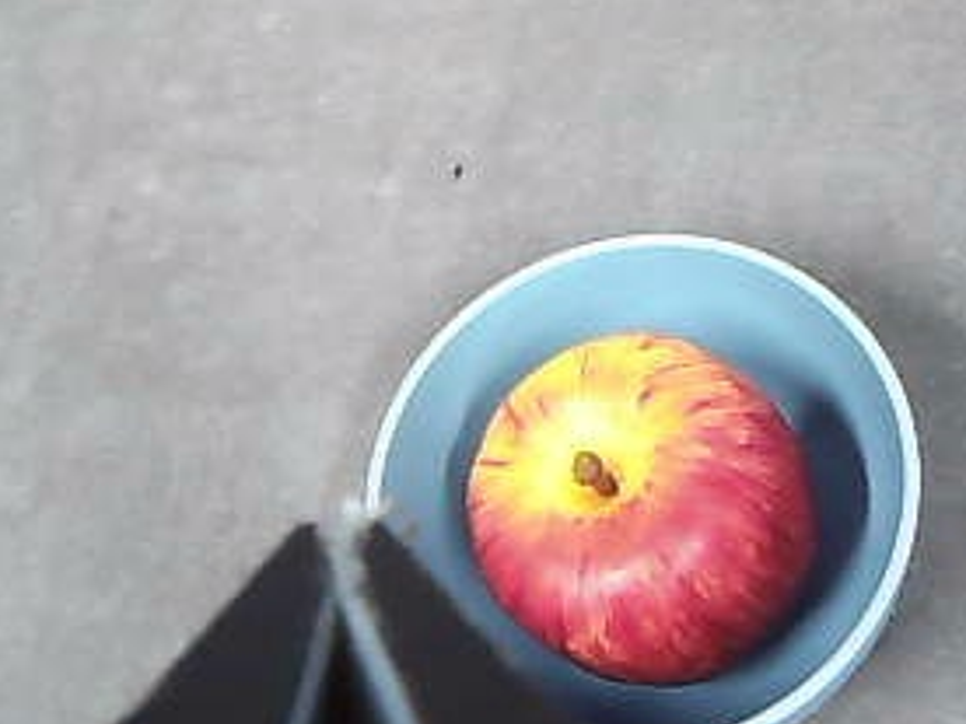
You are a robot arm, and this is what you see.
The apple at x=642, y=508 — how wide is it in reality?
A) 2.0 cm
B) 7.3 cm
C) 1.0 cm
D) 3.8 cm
B) 7.3 cm
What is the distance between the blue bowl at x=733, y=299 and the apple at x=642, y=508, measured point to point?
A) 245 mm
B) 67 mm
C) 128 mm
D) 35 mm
B) 67 mm
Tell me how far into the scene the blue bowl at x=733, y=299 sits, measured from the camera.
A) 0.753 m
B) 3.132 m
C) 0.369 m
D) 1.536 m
C) 0.369 m
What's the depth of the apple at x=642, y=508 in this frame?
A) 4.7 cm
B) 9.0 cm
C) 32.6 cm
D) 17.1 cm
C) 32.6 cm
